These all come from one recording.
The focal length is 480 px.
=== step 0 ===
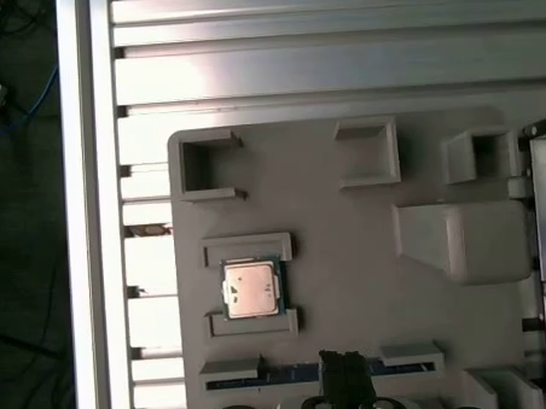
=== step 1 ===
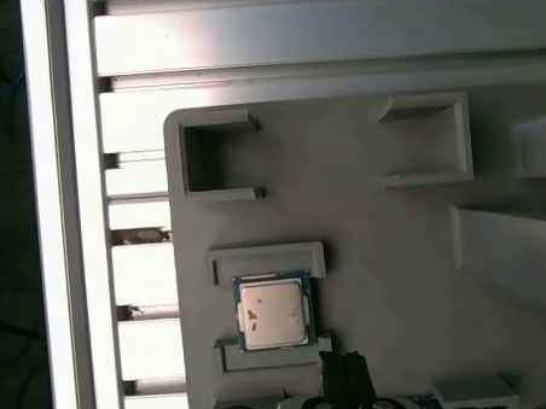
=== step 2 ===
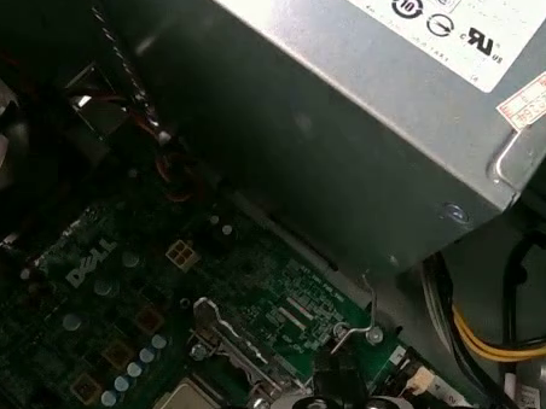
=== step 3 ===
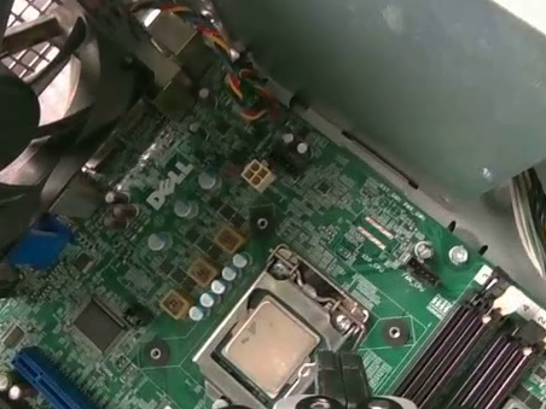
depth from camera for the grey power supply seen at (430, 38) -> I'd estimate 9.7cm.
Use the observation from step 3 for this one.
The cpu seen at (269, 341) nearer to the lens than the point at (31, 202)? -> no
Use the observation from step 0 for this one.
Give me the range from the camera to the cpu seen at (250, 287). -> That's 29.6cm.
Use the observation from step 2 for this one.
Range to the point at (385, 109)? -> Approximately 9.3cm.
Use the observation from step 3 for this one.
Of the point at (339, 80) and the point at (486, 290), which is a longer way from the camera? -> The more distant is the point at (486, 290).
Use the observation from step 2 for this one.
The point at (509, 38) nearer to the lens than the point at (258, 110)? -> yes
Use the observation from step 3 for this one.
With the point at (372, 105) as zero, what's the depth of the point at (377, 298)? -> By about 4.4cm.
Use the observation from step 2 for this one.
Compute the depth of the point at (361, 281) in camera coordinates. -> About 22.2cm from the camera.
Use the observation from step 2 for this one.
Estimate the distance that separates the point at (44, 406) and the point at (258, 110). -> ~16.3cm
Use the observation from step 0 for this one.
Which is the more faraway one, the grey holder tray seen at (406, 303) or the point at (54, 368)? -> It's the point at (54, 368).
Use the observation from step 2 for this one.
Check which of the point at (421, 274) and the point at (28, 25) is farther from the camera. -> I'd go with the point at (421, 274).
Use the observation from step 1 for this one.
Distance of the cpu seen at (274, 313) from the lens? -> About 23.2cm.
